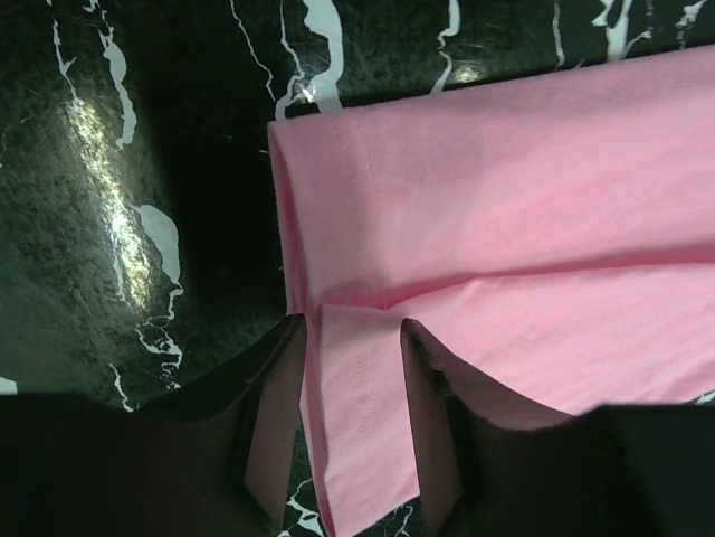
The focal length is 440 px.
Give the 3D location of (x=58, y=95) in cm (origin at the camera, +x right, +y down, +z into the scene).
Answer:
(-7.2, -4.2, 10.3)

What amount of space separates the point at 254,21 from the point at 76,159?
0.057 metres

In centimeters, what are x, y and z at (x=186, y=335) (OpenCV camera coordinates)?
(-5.8, 2.1, 14.6)

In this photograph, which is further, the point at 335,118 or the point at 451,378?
the point at 335,118

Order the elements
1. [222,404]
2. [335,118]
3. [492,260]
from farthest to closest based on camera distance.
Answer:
[492,260]
[335,118]
[222,404]

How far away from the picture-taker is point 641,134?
156mm

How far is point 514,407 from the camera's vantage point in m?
0.076

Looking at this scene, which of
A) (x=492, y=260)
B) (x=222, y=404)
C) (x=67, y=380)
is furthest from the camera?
(x=492, y=260)

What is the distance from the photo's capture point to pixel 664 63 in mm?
148

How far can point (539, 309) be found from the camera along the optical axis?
18.8cm

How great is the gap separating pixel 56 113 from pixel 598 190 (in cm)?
17.8

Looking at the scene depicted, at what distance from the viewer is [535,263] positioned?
0.177m

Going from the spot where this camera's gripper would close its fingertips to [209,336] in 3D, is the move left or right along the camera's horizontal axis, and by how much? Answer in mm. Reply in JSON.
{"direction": "left", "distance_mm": 49}

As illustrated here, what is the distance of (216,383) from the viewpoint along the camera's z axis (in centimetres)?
8.7

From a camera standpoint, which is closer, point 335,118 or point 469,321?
point 335,118

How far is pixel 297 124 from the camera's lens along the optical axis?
0.116 meters

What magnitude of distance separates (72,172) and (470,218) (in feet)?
0.394

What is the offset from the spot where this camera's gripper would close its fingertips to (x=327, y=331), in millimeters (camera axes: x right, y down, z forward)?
(-9, 1, 1)

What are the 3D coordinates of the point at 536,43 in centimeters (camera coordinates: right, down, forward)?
(5.5, -7.2, 13.5)

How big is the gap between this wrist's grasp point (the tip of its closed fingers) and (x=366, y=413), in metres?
0.048

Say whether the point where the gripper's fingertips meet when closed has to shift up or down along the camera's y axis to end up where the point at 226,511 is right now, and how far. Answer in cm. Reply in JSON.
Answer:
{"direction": "down", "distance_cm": 1.8}

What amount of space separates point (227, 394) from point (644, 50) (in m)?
0.171

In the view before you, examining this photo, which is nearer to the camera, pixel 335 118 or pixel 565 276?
pixel 335 118

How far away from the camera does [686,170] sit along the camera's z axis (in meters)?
0.178

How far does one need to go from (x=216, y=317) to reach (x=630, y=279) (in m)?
0.179

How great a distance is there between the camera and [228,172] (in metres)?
0.124
